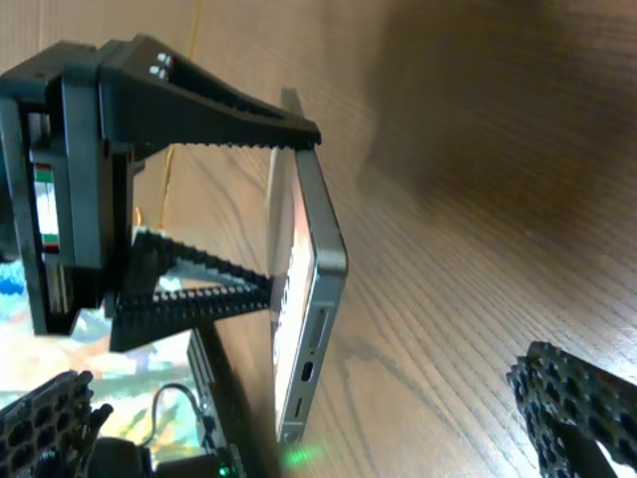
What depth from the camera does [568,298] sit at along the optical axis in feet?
0.55

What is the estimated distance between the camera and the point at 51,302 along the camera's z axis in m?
0.15

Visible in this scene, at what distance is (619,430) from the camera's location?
7.0 centimetres

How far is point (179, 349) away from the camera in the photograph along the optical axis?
3.500ft

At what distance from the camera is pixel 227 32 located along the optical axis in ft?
1.74

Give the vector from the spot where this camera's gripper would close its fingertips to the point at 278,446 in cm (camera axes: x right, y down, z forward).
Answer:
(-2.7, 14.1, 26.6)

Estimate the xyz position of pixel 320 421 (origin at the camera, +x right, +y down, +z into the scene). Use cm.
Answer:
(0.1, 13.0, 30.8)

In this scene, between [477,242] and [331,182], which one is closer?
[477,242]

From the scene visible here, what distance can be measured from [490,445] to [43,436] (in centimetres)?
17.9

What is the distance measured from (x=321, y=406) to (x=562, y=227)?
20.7cm

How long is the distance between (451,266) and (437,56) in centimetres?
11.0

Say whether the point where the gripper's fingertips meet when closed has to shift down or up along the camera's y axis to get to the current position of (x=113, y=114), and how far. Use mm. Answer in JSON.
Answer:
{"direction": "up", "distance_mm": 71}

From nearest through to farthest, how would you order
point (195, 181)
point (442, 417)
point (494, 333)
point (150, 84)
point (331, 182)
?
1. point (150, 84)
2. point (494, 333)
3. point (442, 417)
4. point (331, 182)
5. point (195, 181)

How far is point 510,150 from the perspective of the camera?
19.2cm

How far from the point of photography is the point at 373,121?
10.76 inches

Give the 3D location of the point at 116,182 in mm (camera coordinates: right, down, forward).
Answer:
(-85, -24, 174)

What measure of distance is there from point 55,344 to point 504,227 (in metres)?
1.03

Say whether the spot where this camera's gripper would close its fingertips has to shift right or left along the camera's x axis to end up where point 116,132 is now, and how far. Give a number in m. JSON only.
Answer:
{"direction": "left", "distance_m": 0.054}

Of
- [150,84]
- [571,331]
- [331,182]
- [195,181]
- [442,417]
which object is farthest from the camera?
[195,181]

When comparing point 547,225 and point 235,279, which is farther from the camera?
point 235,279

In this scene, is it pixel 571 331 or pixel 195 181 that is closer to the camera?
pixel 571 331

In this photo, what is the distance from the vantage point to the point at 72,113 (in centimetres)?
11.7

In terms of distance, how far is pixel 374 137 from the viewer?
0.27m

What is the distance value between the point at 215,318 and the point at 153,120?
0.338 feet

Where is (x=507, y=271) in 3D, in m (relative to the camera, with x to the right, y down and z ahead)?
(0.080, 0.014, 0.190)

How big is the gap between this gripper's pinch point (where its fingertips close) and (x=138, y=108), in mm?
93
